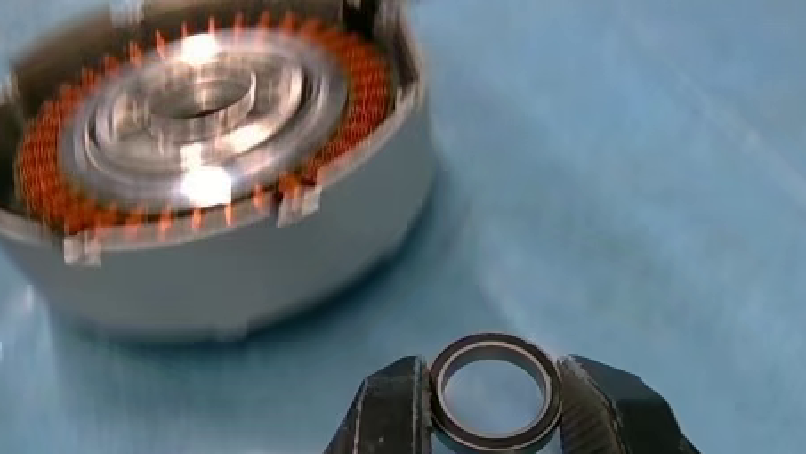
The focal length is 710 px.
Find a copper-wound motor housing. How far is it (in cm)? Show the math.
Location: (201, 157)
Edge pixels: (0, 247), (421, 63)
Apparent size = √((421 - 0)² + (247 - 63)²) = 459 px
Real size ≈ 8.9 cm
Depth = focal length · real size / apparent size = 710 · 8.9 / 459 = 13.8 cm
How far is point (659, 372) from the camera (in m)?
0.13
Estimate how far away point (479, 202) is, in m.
0.17
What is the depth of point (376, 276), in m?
0.15
